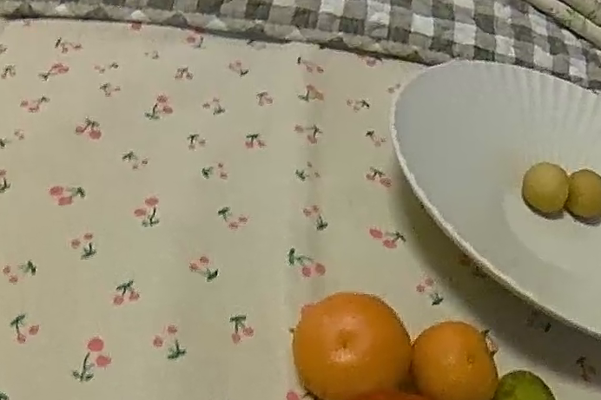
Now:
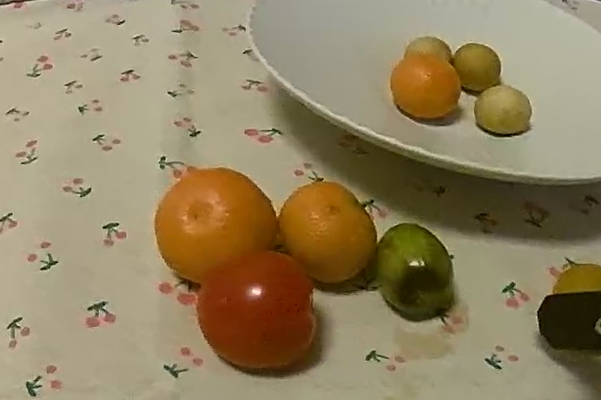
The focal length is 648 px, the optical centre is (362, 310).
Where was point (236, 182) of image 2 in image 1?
[381, 313]
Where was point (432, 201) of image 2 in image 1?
[539, 338]
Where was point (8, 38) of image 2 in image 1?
[124, 64]
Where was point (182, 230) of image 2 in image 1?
[329, 356]
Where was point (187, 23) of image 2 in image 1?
[312, 90]
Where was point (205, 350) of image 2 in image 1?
out of view
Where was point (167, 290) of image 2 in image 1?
out of view
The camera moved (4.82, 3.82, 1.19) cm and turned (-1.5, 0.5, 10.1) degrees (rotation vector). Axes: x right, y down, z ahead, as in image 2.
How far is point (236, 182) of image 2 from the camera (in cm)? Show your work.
Match in image 1: (381, 313)
Lens distortion: small
With the camera's turn undone = (381, 313) rotated by (1.5, -0.5, -10.1) degrees = (374, 293)
Shift in x = 374 - 236 = 138 px
Pixels from centre = 374 - 362 = 12 px
Depth = (focal length * move right - pixels from centre * move ahead) / shift = (648 * 4.82 - 12 * 1.19) / 138 = (3123.36 - 14.28) / 138 = 3109.08 / 138 = 22.5 cm
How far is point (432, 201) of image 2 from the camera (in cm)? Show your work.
Match in image 1: (539, 338)
Lens distortion: small
With the camera's turn undone = (539, 338) rotated by (1.5, -0.5, -10.1) degrees = (534, 290)
Shift in x = 534 - 432 = 102 px
Pixels from centre = 534 - 362 = 172 px
Depth = (focal length * move right - pixels from centre * move ahead) / shift = (648 * 4.82 - 172 * 1.19) / 102 = (3123.36 - 204.68) / 102 = 2918.68 / 102 = 28.6 cm
